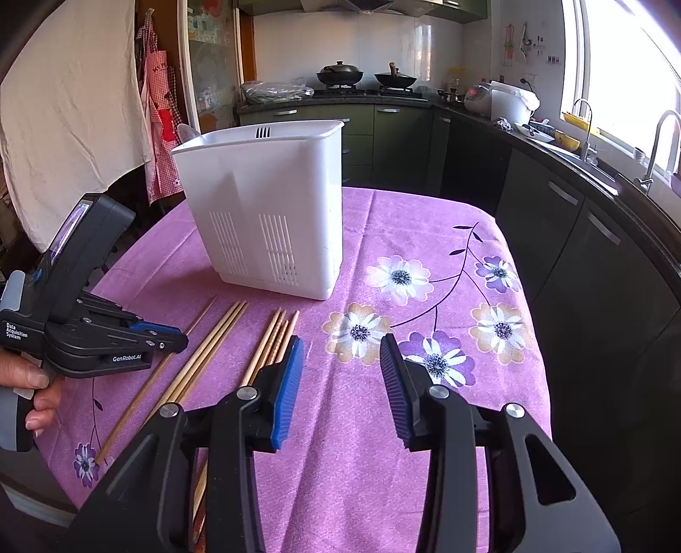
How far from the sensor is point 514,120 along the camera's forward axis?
83.7cm

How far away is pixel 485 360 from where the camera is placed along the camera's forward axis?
202mm

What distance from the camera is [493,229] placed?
35.0 cm

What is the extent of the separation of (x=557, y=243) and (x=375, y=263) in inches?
27.21

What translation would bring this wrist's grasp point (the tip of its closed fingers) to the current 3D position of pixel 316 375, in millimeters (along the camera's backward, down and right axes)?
(-72, 40, -18)

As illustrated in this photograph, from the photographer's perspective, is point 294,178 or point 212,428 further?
point 294,178

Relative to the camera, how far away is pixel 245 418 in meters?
0.070

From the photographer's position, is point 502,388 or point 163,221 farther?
point 163,221

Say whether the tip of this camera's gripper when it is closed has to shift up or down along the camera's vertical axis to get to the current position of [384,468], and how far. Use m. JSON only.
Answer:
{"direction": "down", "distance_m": 0.093}

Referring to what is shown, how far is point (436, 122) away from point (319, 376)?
1725 mm

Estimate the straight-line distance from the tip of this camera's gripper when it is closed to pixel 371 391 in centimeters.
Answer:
8.2

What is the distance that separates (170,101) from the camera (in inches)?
32.41

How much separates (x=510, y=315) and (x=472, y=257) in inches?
3.85

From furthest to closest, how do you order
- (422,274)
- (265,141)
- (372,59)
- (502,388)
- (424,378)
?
(372,59), (422,274), (502,388), (265,141), (424,378)

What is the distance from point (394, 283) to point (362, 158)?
5.346ft

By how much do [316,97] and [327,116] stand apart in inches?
6.72

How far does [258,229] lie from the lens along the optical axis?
209 mm

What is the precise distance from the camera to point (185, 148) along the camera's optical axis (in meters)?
0.167

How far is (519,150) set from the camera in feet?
2.245

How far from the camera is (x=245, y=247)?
0.752ft

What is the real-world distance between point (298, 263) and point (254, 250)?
0.043 meters

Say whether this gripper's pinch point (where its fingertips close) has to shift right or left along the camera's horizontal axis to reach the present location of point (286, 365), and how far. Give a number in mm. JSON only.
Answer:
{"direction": "left", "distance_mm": 22}

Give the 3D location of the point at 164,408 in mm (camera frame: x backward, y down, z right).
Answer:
(-65, 42, -57)

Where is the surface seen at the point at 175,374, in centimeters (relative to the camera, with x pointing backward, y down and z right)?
(-19.8, 8.6, -15.0)

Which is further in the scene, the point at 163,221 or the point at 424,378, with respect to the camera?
the point at 163,221

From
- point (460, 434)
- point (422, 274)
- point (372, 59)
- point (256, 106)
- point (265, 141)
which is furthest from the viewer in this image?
point (372, 59)

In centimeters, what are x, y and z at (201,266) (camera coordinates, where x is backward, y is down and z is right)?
(-30.8, -1.9, -17.8)
